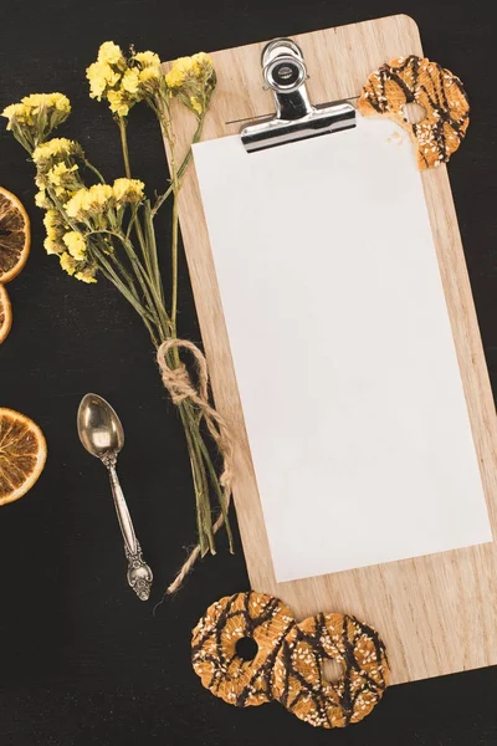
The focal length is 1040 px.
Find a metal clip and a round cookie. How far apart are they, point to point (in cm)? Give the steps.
Metal clip: at (292, 102), depth ≈ 49.2 cm
Round cookie: at (310, 672), depth ≈ 50.2 cm
Offset in the image plane ≈ 27.1 cm
Depth offset = 50.2 - 49.2 = 1.0 cm
Total distance = sqrt(offset in the image plane^2 + depth offset^2) = sqrt(27.1^2 + 1.0^2) = 27.1 cm
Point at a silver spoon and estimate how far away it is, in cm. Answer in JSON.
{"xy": [107, 451], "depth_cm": 50.8}
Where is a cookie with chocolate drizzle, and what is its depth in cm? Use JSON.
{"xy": [425, 95], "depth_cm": 50.5}
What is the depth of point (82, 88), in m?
0.513
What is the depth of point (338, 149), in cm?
50.4
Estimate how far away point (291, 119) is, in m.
0.496
